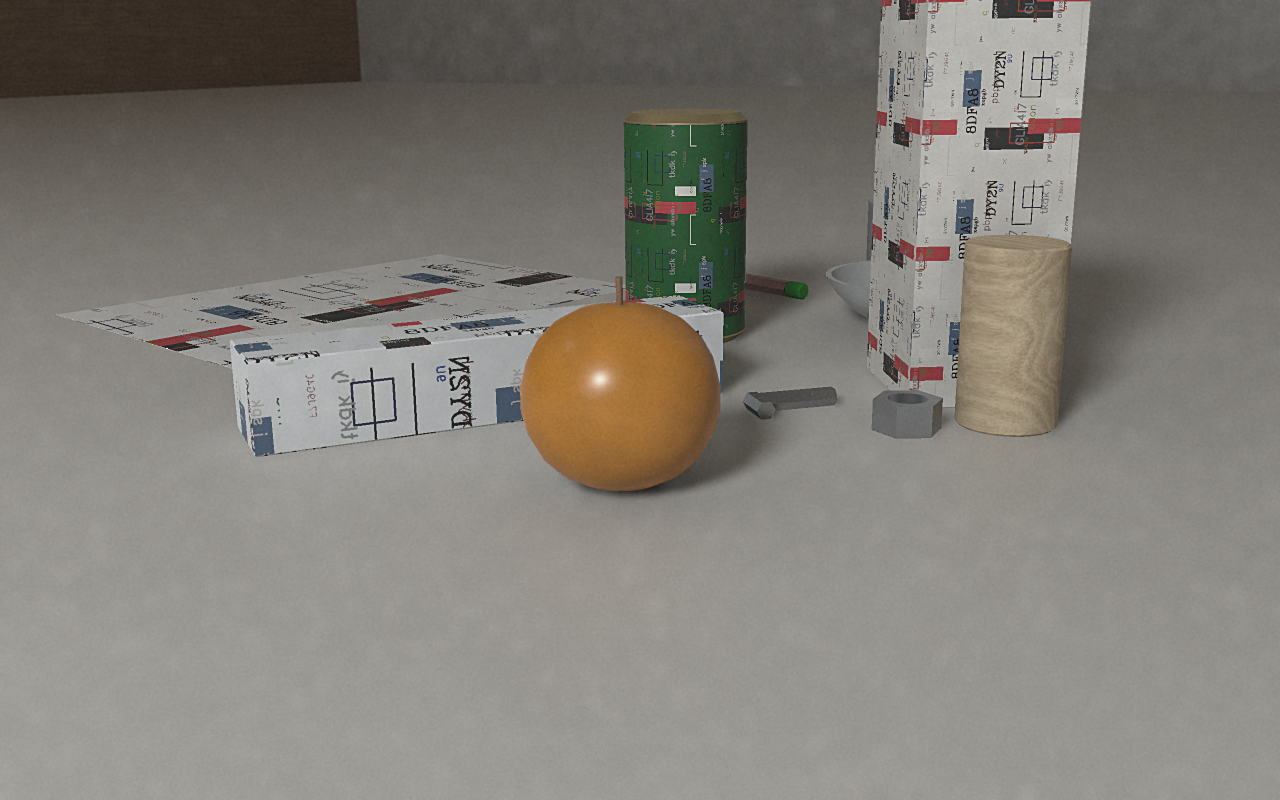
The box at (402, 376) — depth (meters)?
Looks like 0.533 m.
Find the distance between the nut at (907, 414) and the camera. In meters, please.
0.530 m or so.
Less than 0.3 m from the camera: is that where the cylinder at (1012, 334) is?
no
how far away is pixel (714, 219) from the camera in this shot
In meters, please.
Roughly 0.675 m from the viewpoint.
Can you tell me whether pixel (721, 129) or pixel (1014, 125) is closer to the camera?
Pretty sure it's pixel (1014, 125).
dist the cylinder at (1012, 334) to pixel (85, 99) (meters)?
Roughly 3.823 m.
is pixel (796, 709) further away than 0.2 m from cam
yes
